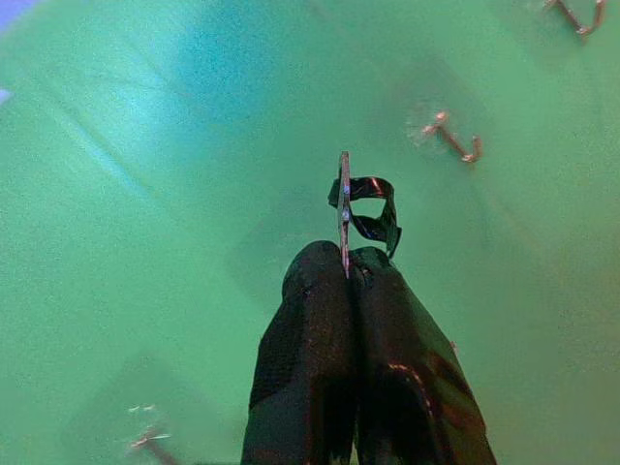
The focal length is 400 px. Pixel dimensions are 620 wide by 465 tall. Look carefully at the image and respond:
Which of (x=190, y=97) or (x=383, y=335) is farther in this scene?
(x=190, y=97)

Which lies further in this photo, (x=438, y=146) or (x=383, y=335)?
(x=438, y=146)

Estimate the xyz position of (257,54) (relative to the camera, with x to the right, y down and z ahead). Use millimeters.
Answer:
(-24, -77, 170)

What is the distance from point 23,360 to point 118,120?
107mm

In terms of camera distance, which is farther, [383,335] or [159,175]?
[159,175]

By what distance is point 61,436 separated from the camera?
16.5 cm

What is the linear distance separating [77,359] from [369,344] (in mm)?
152

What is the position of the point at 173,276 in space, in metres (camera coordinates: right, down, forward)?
(-0.060, 0.019, 0.170)

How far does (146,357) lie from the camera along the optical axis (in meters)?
0.169

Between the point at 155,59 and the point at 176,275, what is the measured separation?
0.301 feet

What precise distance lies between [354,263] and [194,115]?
11.6cm

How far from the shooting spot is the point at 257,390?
0.065m

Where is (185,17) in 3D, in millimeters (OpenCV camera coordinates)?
(-54, -90, 166)

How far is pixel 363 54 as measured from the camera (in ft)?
0.578

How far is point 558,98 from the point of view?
0.623 ft

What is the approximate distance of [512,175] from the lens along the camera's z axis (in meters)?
0.188

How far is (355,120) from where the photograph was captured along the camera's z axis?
0.580ft

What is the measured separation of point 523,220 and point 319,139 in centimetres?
10.6

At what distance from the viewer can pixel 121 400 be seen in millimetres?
168

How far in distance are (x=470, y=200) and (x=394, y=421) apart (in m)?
0.145

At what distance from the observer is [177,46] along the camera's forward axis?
0.166m
